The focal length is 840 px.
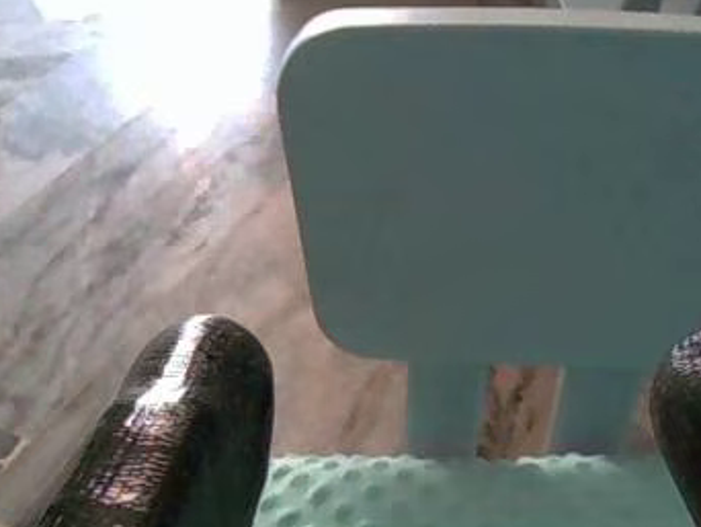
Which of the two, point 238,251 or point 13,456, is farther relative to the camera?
point 238,251

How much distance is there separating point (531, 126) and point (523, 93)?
0.02 m

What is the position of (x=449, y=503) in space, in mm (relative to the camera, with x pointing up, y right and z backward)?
(-125, 52, -420)

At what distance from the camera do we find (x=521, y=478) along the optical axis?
436 mm

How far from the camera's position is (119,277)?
47.02 inches

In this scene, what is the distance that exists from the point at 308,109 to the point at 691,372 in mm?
325

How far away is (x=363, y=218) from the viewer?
43.1cm

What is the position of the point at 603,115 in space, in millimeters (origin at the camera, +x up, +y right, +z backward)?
(70, 122, -395)

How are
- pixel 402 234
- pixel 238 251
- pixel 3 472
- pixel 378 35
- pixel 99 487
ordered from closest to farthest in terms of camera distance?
pixel 99 487 → pixel 378 35 → pixel 402 234 → pixel 3 472 → pixel 238 251

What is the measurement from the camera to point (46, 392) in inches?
41.25

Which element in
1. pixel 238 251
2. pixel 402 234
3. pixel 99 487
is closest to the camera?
pixel 99 487

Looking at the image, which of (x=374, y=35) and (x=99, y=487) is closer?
(x=99, y=487)

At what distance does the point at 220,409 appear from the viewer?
0.08 m

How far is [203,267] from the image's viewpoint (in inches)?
47.60

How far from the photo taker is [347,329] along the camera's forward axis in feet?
1.54

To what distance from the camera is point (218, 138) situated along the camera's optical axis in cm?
143.6

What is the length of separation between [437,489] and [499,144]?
0.18m

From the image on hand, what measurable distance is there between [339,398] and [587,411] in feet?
1.87

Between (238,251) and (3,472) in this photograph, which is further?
(238,251)

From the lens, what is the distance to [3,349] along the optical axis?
1.10 meters

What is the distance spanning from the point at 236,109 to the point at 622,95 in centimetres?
117.6

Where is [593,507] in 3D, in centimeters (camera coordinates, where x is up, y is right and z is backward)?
(-12.6, 12.6, -41.2)

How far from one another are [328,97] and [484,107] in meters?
0.07
